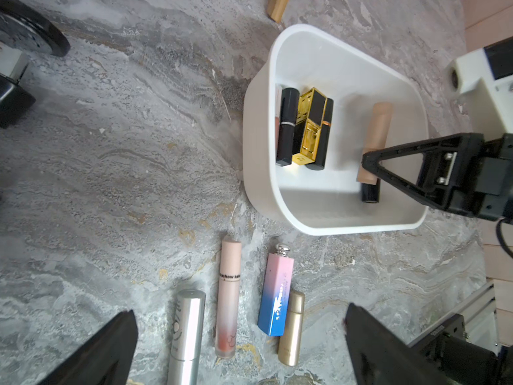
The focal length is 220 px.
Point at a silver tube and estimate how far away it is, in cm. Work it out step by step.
Location: (186, 332)
Opposite edges: (172, 335), (201, 339)
Span in pixels = √((201 - 172)² + (339 - 335)²) = 29 px
Physical span ≈ 2.2 cm
Distance from the camera = focal length · physical span / span in pixels = 220 · 2.2 / 29 = 16.7 cm
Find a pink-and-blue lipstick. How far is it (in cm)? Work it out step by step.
Location: (275, 294)
Opposite edges: (263, 288), (289, 292)
Span in pixels = √((289 - 263)² + (292 - 288)²) = 26 px
Physical span ≈ 2.6 cm
Distance from the camera = focal length · physical span / span in pixels = 220 · 2.6 / 26 = 22.0 cm
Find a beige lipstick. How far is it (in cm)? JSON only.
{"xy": [377, 134], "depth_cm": 25.2}
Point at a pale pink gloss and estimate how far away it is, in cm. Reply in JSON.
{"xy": [229, 297], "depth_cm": 19.1}
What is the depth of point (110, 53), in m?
0.170
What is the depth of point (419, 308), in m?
0.366
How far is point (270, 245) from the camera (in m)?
0.233
